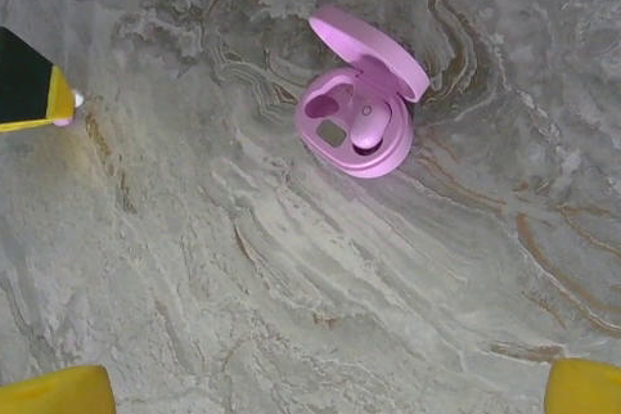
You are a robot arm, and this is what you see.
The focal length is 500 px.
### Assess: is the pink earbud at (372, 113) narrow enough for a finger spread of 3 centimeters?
yes

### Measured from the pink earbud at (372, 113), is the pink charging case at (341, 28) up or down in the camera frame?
up

